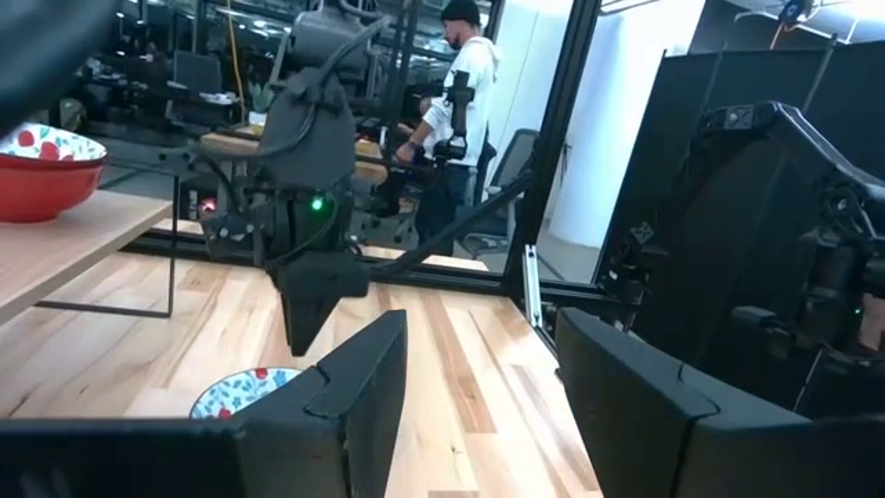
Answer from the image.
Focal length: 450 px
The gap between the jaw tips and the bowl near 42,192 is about 0.411 m.
